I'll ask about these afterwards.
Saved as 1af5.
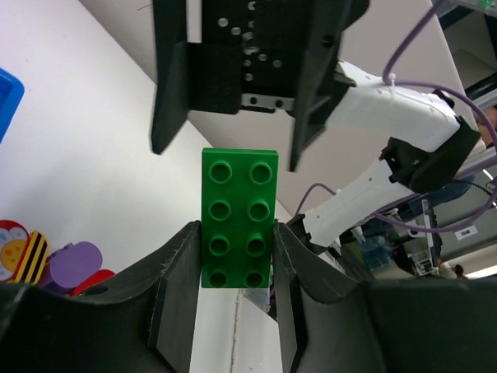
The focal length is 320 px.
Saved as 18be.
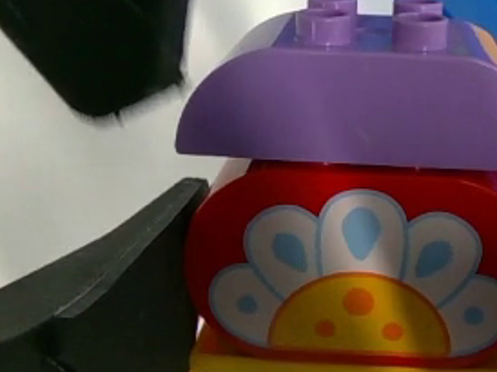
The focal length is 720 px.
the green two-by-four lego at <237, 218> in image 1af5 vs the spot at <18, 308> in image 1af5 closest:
the spot at <18, 308> in image 1af5
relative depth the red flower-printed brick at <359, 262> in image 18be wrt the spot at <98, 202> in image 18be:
-197 millimeters
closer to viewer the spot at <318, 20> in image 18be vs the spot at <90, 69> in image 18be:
the spot at <90, 69> in image 18be
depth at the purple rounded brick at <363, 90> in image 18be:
109 millimeters
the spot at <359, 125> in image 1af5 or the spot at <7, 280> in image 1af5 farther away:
the spot at <359, 125> in image 1af5
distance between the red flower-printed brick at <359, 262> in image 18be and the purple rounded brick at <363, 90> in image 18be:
30 millimeters
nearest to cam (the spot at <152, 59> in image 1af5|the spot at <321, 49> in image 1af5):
the spot at <321, 49> in image 1af5
